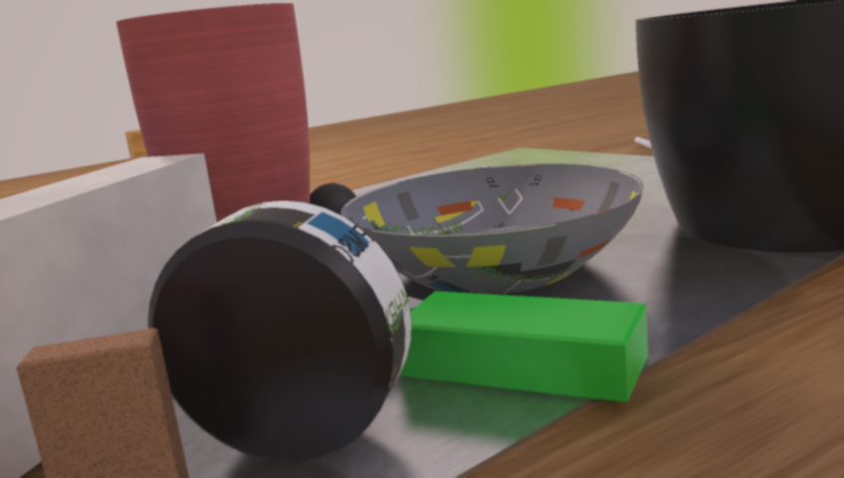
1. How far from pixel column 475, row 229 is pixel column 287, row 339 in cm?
26.5 cm
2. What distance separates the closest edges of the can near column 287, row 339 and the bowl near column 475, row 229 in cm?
9.0 cm
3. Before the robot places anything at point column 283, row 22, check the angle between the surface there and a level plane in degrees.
90°
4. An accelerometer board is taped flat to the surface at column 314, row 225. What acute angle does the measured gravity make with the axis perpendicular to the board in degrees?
28°
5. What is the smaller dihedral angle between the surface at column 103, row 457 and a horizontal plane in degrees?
90°
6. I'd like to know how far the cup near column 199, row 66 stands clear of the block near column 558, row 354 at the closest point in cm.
13.5 cm
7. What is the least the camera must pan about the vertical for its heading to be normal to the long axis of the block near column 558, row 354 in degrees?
26°
